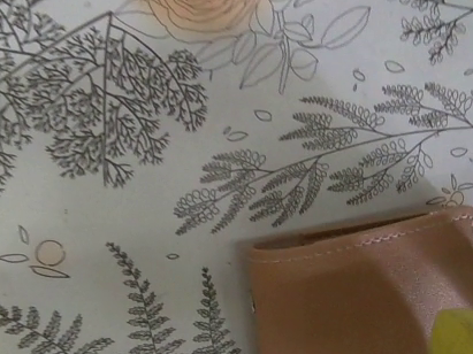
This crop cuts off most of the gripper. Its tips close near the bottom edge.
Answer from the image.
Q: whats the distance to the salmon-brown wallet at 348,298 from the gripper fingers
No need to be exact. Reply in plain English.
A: Approximately 2 in.
